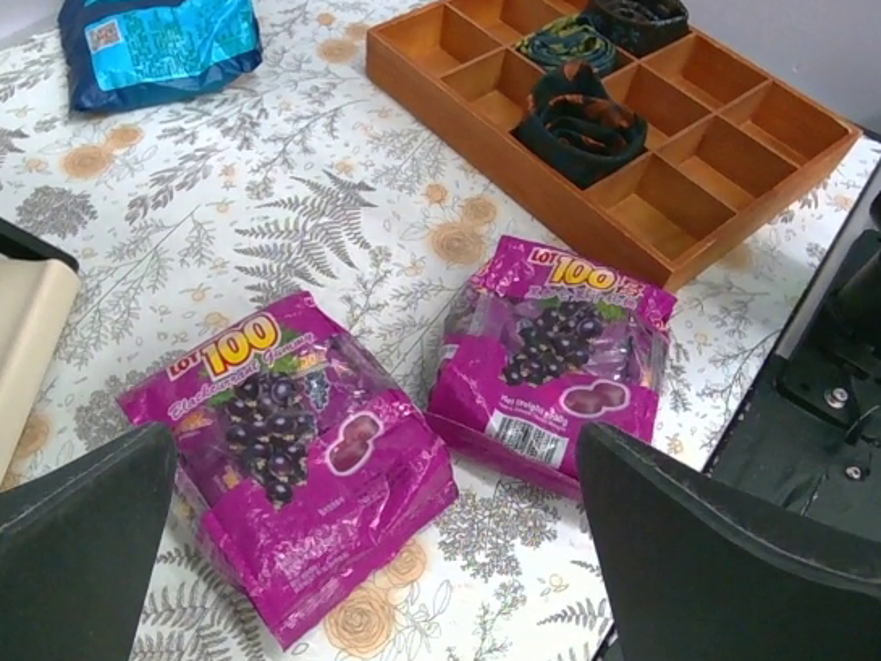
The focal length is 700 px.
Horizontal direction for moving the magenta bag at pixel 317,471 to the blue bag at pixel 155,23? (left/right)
left
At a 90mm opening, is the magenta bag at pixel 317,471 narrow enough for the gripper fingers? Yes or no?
No.
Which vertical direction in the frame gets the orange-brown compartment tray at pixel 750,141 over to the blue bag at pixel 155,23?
up
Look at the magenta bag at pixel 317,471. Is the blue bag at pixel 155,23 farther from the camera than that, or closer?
farther
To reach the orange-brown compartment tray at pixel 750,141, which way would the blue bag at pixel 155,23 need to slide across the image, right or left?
right
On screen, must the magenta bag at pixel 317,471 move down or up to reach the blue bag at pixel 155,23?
up
